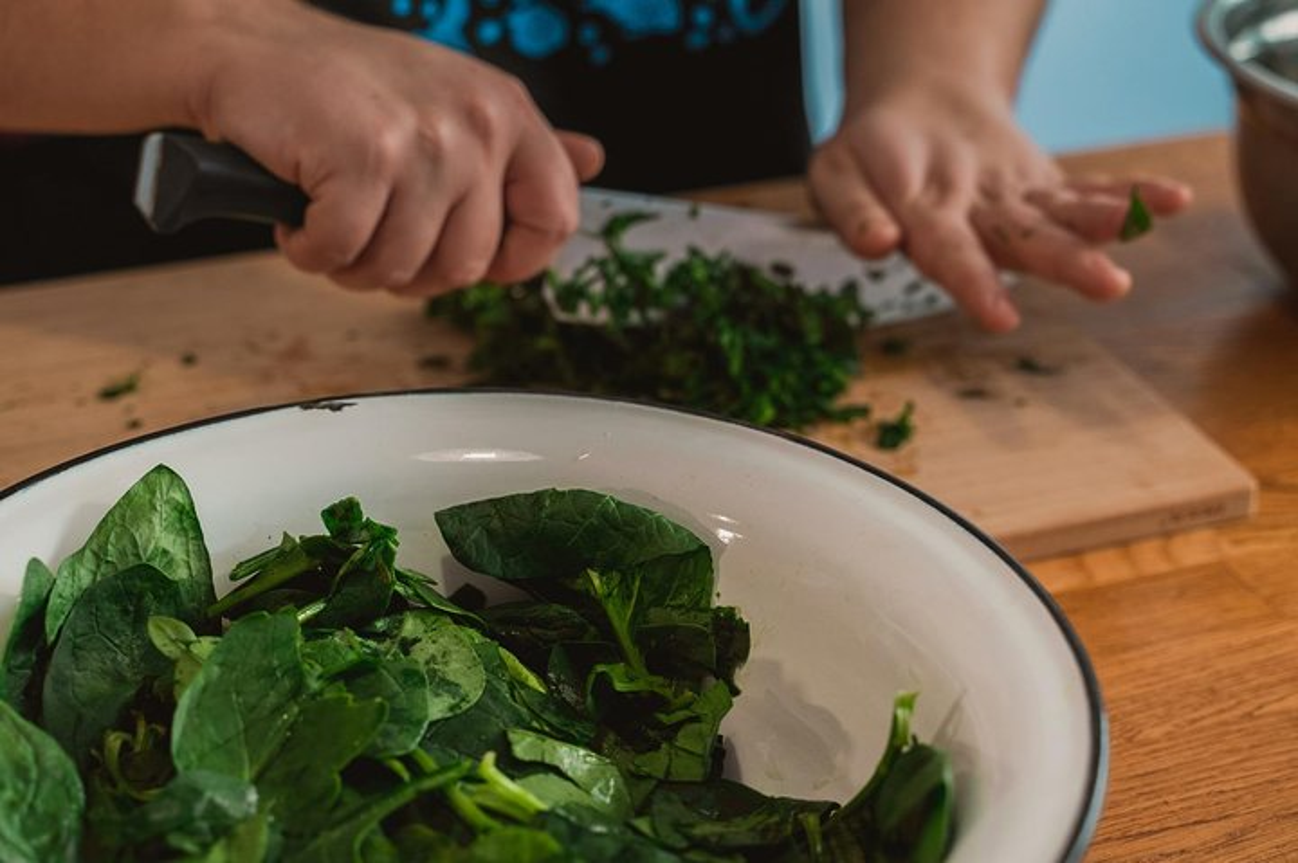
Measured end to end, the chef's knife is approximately 30.3 centimeters.
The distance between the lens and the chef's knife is 86.5 centimeters.
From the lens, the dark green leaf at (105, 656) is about 57.5 centimeters away.
